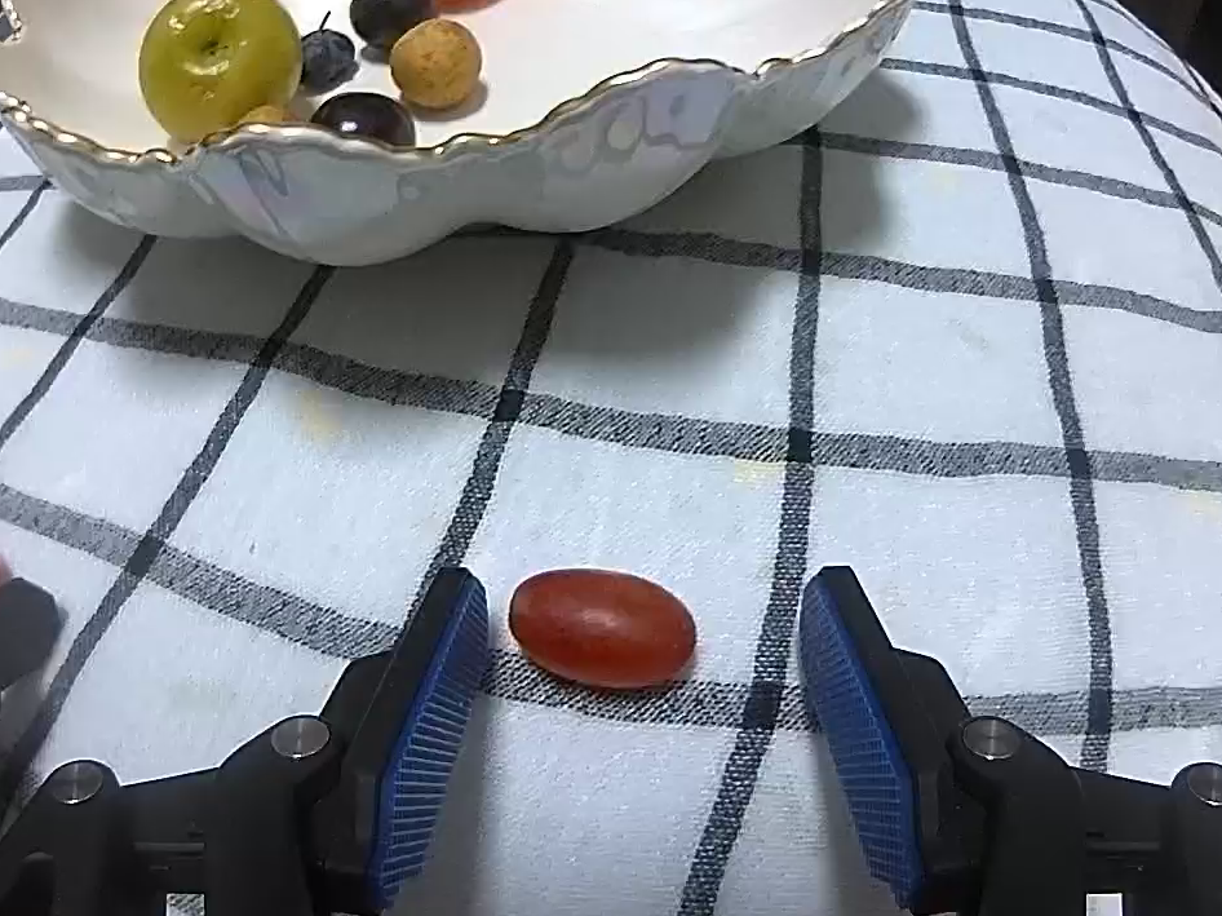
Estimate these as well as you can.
1. Printed on a clear overhead transparency and flipped over, which side of the green apple would the red fruit at (584,625) show up on, right or left?
Left.
2. Which half of the frame is the better place to drop a tool that must not touch the green apple, right or left?
Right.
3. If a sensor reports each object's distance from the lens in meters, which reading would be higher, the red fruit at (584,625) or the green apple?
The green apple.
